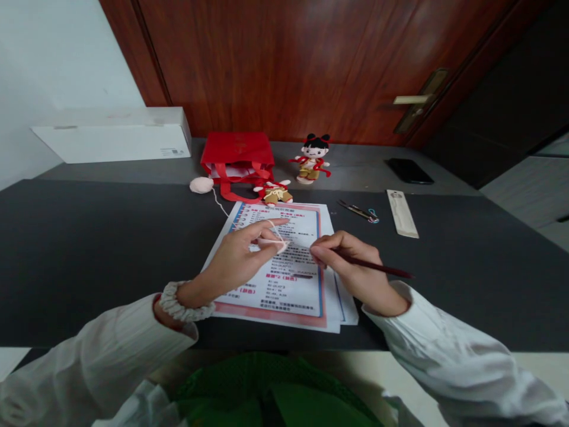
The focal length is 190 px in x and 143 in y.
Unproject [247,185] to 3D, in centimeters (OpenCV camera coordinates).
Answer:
(-9.8, -9.5, 47.9)

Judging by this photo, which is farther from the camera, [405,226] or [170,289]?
[405,226]

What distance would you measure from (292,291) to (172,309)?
0.17m

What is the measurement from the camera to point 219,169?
426 millimetres

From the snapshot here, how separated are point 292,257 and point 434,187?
1.631 ft

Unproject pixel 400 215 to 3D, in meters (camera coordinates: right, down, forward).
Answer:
(0.260, 0.005, 0.457)

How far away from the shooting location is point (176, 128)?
47.4 cm

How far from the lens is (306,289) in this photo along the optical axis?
29.2 centimetres

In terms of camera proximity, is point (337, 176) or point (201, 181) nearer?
point (201, 181)

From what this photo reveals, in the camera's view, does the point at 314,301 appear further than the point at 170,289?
Yes

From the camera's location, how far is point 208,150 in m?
0.46

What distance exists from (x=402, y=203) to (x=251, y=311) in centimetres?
45.7

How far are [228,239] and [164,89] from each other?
0.77m

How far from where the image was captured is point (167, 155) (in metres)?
0.54

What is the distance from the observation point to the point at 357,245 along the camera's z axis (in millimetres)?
213

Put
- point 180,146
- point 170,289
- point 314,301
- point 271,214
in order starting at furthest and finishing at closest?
1. point 180,146
2. point 271,214
3. point 314,301
4. point 170,289

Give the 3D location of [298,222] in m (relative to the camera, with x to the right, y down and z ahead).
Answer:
(0.028, 0.025, 0.401)

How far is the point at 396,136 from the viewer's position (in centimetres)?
78.4

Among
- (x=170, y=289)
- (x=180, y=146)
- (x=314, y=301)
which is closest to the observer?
(x=170, y=289)

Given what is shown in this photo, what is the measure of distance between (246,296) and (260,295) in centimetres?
2.0

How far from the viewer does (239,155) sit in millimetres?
466

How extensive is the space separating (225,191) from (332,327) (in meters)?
0.38

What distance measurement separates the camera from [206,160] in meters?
0.44
